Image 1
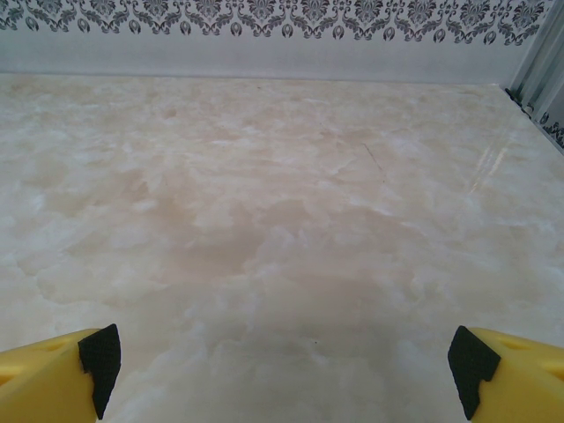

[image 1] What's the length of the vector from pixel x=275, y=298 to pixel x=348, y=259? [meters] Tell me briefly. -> Just about 0.055 meters.
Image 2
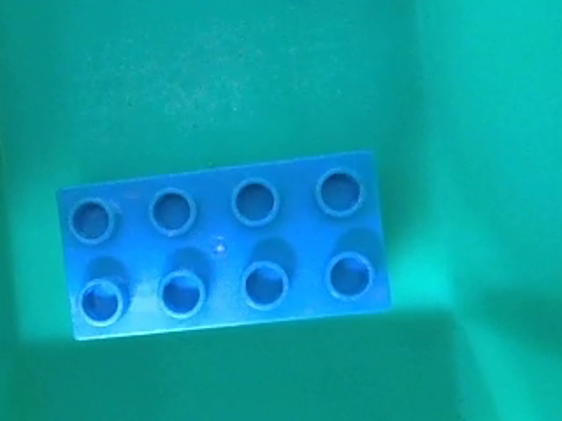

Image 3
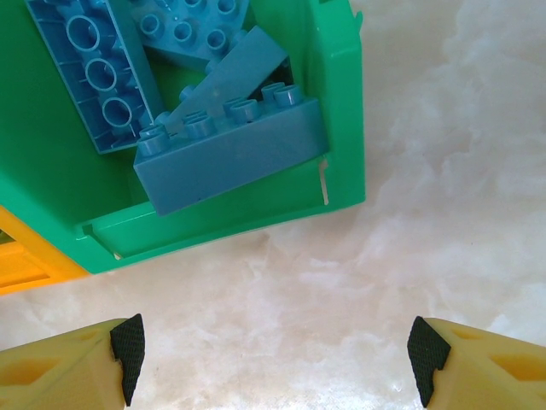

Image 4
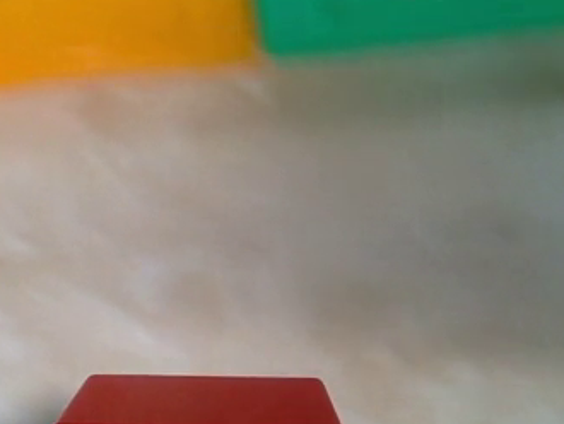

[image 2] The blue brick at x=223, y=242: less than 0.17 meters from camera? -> Yep.
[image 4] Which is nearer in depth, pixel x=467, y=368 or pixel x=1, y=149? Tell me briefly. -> Should be pixel x=467, y=368.
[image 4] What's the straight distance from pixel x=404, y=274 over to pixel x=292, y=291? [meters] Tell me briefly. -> Roughly 0.030 meters.
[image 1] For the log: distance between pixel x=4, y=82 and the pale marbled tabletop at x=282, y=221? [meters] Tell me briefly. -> Roughly 0.371 meters in a straight line.
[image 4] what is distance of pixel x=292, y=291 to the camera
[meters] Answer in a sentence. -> That's 0.187 meters.
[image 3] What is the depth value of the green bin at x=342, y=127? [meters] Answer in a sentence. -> It's roughly 0.104 meters from the lens.
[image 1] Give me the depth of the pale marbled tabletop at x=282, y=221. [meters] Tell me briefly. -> About 0.248 meters.
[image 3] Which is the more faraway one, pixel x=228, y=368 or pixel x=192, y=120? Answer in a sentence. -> I'd go with pixel x=228, y=368.
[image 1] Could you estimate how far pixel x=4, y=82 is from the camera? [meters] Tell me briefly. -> About 0.383 meters.
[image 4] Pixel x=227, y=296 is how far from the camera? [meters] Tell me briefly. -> About 0.190 meters from the camera.
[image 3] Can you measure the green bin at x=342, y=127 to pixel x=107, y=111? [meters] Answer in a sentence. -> That's roughly 0.105 meters.
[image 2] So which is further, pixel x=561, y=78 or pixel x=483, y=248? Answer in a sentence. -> I think pixel x=483, y=248.
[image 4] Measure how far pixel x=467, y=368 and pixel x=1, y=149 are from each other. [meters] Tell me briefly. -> ~0.154 meters
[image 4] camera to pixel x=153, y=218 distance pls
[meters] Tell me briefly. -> Roughly 0.198 meters.
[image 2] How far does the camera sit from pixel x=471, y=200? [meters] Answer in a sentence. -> I'd say 0.146 meters.
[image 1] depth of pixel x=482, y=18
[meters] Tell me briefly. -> 0.385 meters from the camera.
